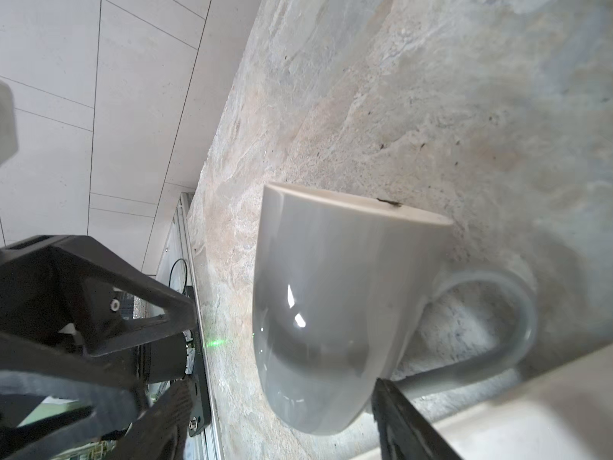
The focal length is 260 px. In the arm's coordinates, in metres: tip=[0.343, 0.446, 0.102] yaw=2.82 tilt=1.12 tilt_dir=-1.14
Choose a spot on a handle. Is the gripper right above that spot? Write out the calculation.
Handle: at (502, 318)
Where the gripper would land: (395, 369)
Error right in the picture ≈ 0.052 m
Error up in the picture ≈ 0.026 m
Picture right, in the arm's axes = (cos(yaw), sin(yaw)) = (cos(2.82), sin(2.82)) = (-0.949, 0.316)
Picture up, in the arm's axes = (-sin(yaw), cos(yaw)) = (-0.316, -0.949)
Move = error right · picture right + error up · picture up = 0.052 · (-0.949, 0.316) + 0.026 · (-0.316, -0.949) = (-0.058, -0.008) m
New position = tip + move = (0.343, 0.446) + (-0.058, -0.008) = (0.285, 0.438) m
Distance to move = √((-0.058)² + (-0.008)²) = 0.059 m
Lined up (within 0.02 m)? 0.059 ≥ 0.02, so no
